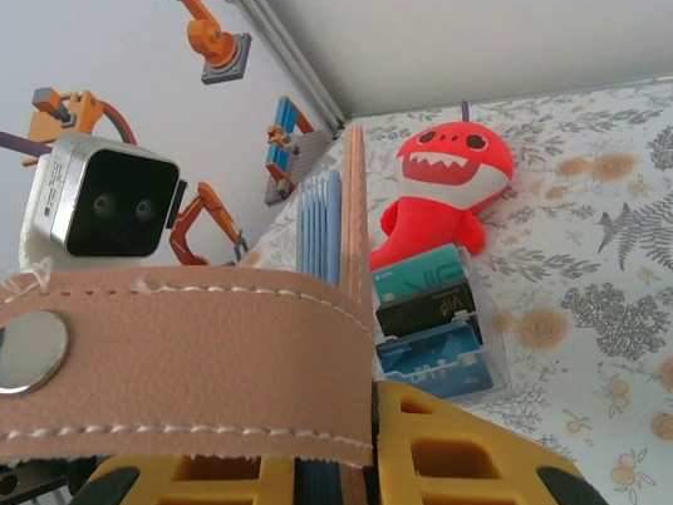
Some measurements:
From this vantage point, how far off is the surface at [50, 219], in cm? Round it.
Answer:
18 centimetres
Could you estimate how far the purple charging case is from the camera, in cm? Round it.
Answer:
I'd need a view that shows the purple charging case, and this one doesn't.
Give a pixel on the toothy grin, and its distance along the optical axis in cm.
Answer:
[451, 182], 51 centimetres
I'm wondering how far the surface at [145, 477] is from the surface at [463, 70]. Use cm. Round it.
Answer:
79 centimetres
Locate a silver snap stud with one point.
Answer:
[24, 352]
